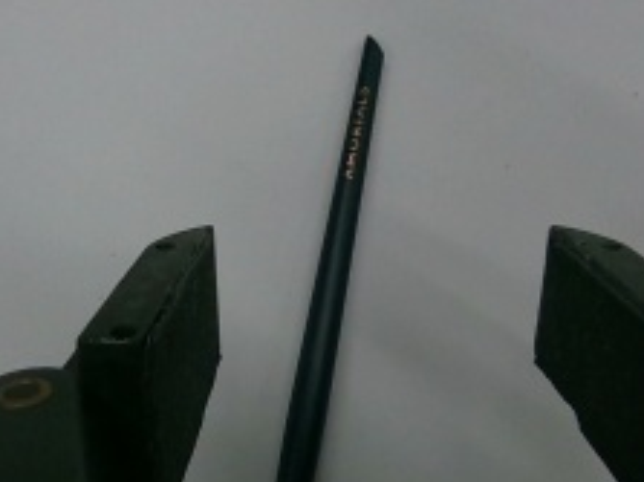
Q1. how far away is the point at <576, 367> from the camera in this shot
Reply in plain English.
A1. Measured from the camera, the point at <576, 367> is 90 mm away.

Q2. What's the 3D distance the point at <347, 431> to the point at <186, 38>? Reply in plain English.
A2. Between the point at <347, 431> and the point at <186, 38>, the distance is 100 mm.

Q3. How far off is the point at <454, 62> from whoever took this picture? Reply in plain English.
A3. Judging by eye, the point at <454, 62> is 153 mm from the camera.

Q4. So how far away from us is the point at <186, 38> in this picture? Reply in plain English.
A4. From the viewpoint of this photo, the point at <186, 38> is 153 mm away.

